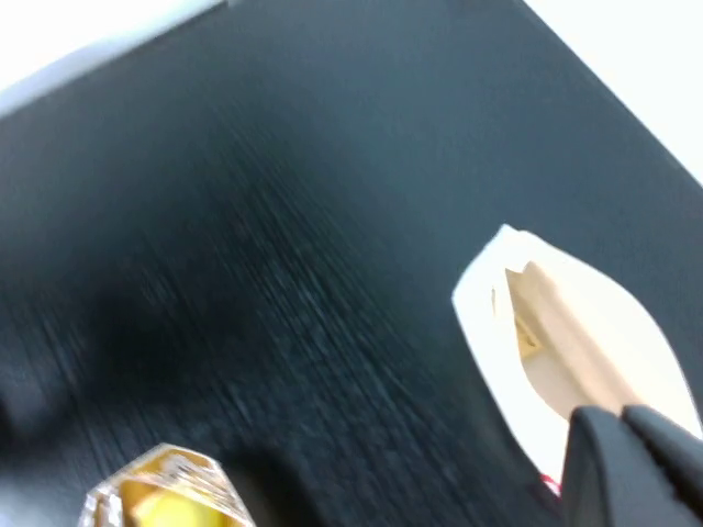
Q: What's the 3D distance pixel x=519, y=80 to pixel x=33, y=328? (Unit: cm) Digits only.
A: 41.3
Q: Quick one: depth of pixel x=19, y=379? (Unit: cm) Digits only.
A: 46.5
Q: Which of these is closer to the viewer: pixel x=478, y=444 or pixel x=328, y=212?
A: pixel x=478, y=444
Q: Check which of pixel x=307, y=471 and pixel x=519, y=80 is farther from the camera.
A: pixel x=519, y=80
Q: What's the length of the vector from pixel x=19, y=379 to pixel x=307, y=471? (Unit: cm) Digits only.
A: 21.3
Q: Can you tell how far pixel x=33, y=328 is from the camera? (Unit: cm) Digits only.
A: 47.7
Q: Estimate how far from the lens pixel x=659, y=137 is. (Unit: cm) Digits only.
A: 50.1
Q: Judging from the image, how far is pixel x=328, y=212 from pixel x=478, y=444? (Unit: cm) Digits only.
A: 19.7
